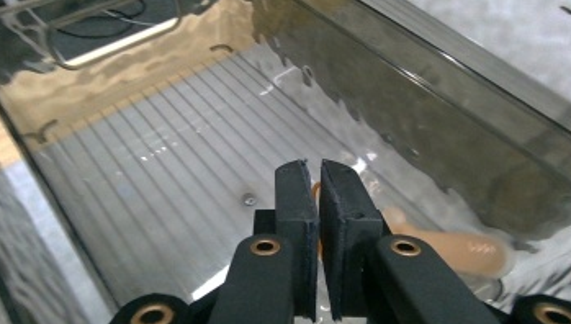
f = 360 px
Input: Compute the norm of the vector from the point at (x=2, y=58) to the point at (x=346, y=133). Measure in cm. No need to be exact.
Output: Roughly 20 cm.
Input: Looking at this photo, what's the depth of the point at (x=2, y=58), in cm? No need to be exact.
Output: Roughly 18 cm from the viewpoint.
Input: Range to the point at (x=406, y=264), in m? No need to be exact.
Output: 0.07 m or so.
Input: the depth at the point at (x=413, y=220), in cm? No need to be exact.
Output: Roughly 21 cm from the viewpoint.
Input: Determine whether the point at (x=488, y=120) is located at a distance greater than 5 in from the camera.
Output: yes
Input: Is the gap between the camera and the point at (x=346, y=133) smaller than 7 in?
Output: no
